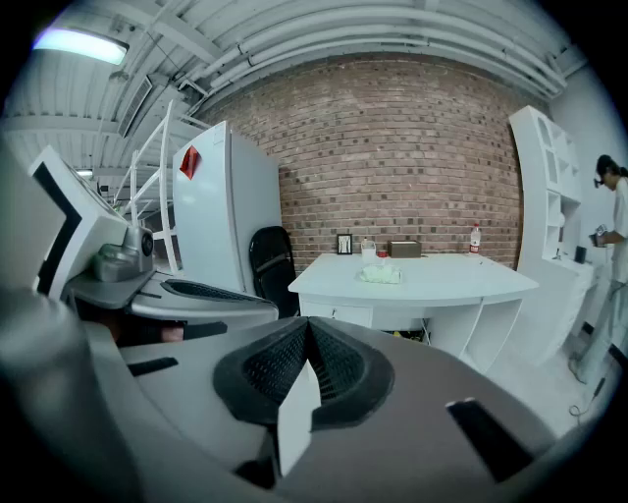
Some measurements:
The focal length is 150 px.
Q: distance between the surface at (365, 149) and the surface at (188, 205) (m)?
1.152 meters
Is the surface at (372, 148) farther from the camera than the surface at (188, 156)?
Yes
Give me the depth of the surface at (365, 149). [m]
0.892 meters
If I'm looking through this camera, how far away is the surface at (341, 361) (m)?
0.069 meters
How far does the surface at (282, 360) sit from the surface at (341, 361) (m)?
0.034 meters
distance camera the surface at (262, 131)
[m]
1.054 meters
